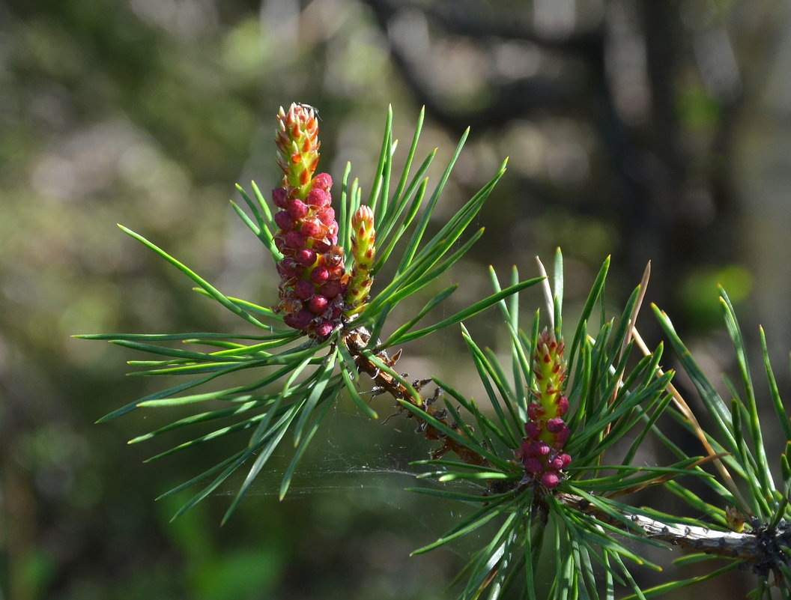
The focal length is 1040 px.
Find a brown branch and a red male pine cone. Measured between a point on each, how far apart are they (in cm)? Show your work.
Brown branch: at (410, 397), depth ~ 19.1 cm
Red male pine cone: at (307, 231), depth ~ 18.5 cm
Offset in the image plane ~ 3.5 cm
Depth offset = 19.1 - 18.5 = 0.6 cm
Straight-line distance = sqrt(offset in the image plane**2 + depth offset**2) = sqrt(3.5**2 + 0.6**2) = 3.6 cm
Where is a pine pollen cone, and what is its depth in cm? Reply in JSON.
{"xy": [547, 416], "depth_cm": 18.9}
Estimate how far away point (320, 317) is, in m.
0.189
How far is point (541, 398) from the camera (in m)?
0.189
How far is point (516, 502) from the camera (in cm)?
19.1
